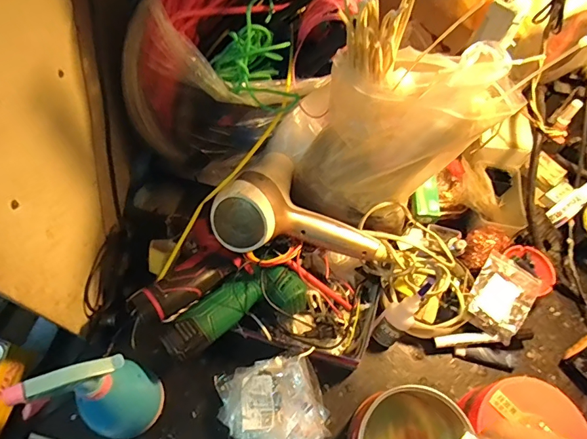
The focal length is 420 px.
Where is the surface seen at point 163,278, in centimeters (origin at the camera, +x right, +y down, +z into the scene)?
(-15.2, 7.0, 49.7)

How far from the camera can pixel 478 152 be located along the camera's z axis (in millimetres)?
665

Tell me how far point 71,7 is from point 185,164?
10.11 inches

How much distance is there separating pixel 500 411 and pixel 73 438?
50.4cm

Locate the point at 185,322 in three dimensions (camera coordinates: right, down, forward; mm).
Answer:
(-125, 120, 491)

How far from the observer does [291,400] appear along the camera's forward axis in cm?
49.7

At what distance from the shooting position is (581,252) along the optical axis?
68.3cm

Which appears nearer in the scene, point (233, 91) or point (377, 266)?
point (233, 91)

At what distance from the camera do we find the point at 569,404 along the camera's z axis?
487 millimetres

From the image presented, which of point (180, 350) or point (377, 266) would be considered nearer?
point (180, 350)

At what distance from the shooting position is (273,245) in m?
0.557

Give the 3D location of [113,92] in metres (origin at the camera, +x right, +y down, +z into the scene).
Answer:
(-0.251, -0.177, 0.588)

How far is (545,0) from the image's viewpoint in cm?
47.0

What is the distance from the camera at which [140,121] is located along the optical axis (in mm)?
588

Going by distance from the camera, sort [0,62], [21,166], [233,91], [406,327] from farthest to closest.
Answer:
[406,327], [233,91], [21,166], [0,62]

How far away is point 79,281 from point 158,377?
0.162 m

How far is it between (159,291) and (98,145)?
7.88 inches

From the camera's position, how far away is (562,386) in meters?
0.594

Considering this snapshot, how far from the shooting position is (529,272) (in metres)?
0.623

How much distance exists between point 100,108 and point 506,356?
24.52 inches

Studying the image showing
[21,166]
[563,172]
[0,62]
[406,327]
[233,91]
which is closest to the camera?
[0,62]

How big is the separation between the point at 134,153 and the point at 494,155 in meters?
0.573

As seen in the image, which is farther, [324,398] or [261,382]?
[324,398]
